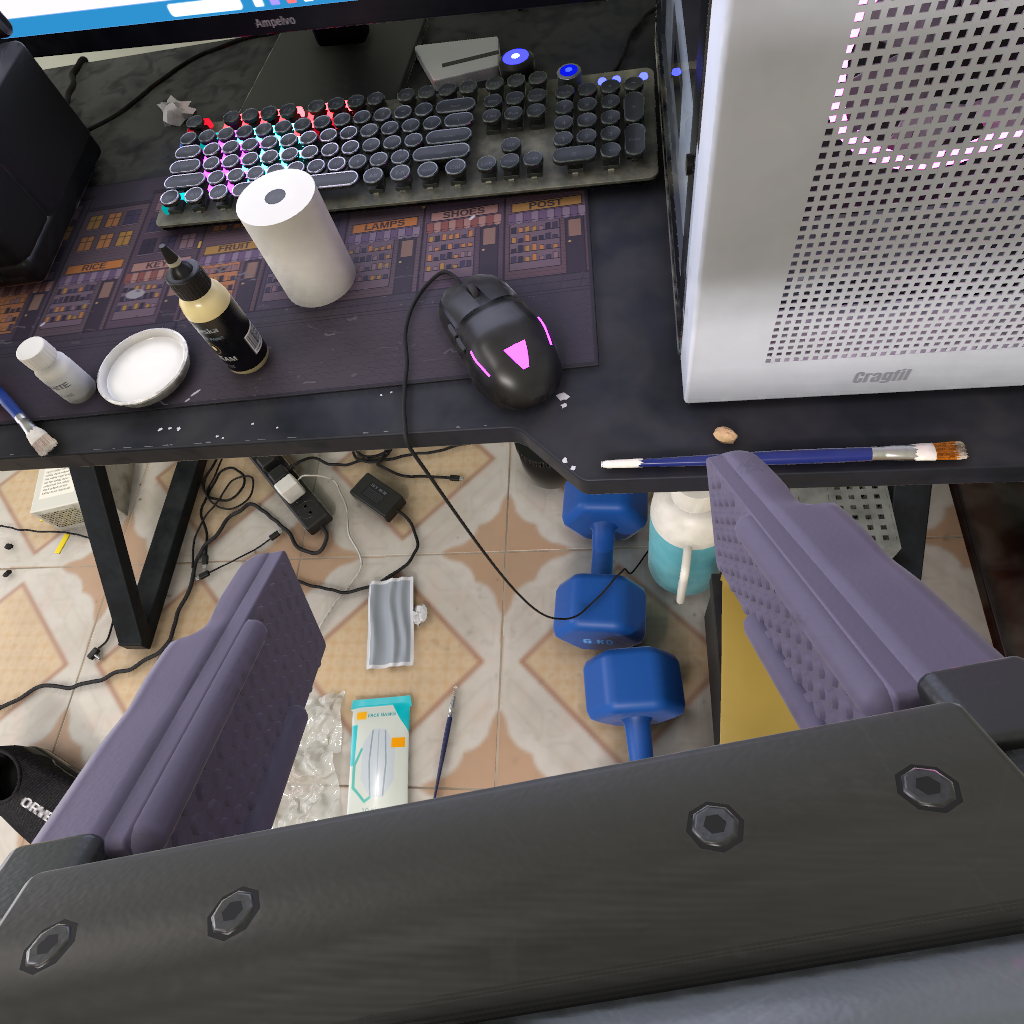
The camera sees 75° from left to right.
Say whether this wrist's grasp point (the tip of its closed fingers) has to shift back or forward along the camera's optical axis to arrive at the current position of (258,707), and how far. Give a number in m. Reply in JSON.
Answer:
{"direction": "back", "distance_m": 0.030}

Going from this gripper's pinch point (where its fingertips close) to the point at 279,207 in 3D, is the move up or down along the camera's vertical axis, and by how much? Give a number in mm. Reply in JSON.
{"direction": "up", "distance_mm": 226}

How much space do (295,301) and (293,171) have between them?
94 mm

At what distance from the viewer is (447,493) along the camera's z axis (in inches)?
50.59

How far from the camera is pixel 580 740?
3.409 feet

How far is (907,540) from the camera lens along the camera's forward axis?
942 millimetres

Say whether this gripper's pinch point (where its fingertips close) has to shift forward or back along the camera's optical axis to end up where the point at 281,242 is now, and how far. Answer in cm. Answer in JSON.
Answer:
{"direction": "forward", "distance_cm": 32.4}

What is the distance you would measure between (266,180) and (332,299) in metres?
0.09

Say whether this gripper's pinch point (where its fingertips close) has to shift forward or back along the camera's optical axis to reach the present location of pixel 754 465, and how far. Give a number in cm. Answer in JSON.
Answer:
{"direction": "back", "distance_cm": 1.9}

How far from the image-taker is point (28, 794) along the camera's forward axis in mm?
1051

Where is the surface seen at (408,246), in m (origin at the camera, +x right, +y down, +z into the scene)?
(-0.085, -0.219, 0.548)

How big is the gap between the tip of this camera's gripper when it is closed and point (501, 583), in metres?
1.03

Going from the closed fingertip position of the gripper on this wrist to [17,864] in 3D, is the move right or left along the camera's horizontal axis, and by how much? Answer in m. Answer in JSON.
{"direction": "left", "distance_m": 0.059}

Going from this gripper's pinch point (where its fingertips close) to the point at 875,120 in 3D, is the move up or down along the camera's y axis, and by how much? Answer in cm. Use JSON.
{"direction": "up", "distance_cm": 16.4}

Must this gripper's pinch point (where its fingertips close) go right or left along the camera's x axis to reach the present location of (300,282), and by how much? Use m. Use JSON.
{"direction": "left", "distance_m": 0.161}

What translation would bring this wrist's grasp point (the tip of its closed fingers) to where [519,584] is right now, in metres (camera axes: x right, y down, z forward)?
(0.015, 0.118, 1.022)

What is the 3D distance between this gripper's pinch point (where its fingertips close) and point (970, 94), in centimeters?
26.0

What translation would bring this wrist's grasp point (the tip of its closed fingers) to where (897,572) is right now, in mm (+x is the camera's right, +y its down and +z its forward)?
(57, -2, -58)

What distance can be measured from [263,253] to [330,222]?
5.5 centimetres

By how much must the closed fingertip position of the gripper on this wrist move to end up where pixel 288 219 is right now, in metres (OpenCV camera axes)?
(-0.154, -0.214, 0.311)
